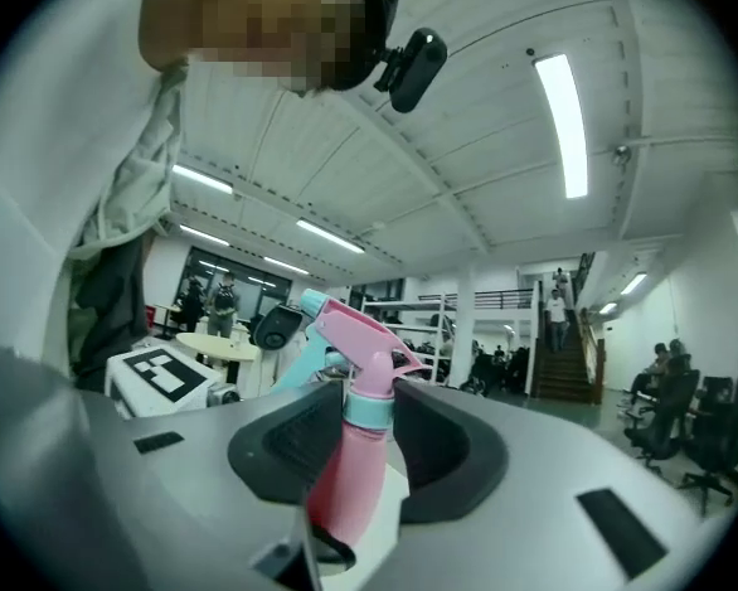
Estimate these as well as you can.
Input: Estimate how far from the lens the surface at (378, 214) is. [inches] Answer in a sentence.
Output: Seen from the camera, the surface at (378, 214) lies at a depth of 104.2 in.
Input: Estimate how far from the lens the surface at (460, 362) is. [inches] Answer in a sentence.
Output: Seen from the camera, the surface at (460, 362) lies at a depth of 105.6 in.
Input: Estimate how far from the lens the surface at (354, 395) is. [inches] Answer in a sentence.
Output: Seen from the camera, the surface at (354, 395) lies at a depth of 4.1 in.
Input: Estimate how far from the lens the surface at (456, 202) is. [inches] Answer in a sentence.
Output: Seen from the camera, the surface at (456, 202) lies at a depth of 77.8 in.
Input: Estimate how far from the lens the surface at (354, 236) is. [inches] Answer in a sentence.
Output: Seen from the camera, the surface at (354, 236) lies at a depth of 131.0 in.
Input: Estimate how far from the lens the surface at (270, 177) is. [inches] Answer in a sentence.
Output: Seen from the camera, the surface at (270, 177) lies at a depth of 83.1 in.
